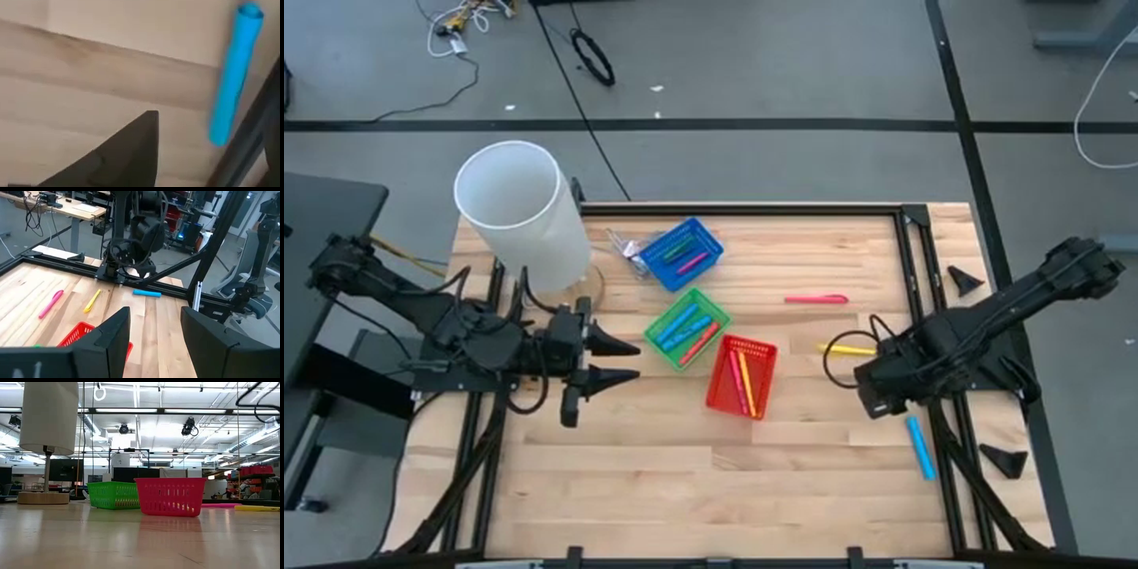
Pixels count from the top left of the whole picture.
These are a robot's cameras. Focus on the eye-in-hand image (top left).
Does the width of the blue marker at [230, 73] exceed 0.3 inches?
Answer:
yes
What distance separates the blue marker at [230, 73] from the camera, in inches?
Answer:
8.9 inches
